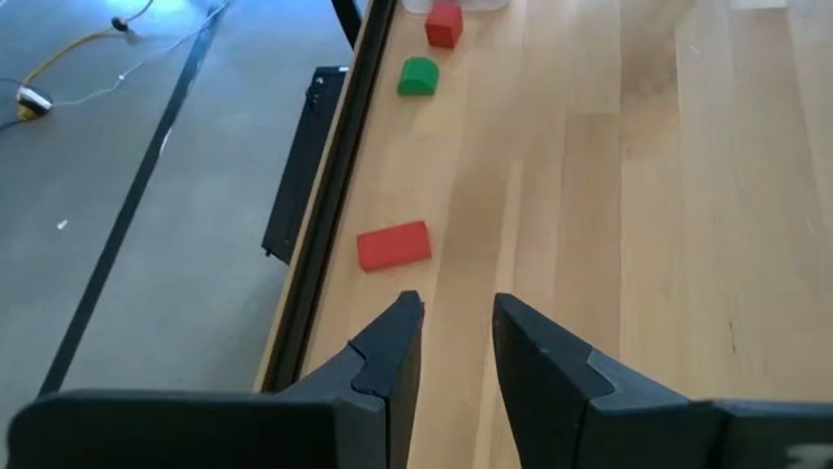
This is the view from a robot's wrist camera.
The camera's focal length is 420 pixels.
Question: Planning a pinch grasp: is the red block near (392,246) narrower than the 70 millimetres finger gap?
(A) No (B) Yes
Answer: B

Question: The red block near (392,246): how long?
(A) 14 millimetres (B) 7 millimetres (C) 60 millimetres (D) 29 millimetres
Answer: C

